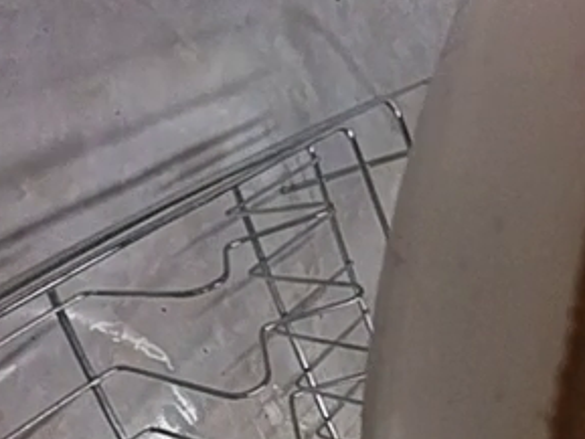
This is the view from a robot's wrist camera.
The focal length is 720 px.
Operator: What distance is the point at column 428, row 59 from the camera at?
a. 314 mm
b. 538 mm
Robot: b
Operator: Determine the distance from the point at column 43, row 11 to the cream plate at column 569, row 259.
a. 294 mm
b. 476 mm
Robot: a
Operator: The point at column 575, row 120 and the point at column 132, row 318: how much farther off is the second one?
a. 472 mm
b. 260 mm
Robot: b
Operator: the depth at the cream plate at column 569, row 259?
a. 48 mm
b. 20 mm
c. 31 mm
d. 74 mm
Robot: a
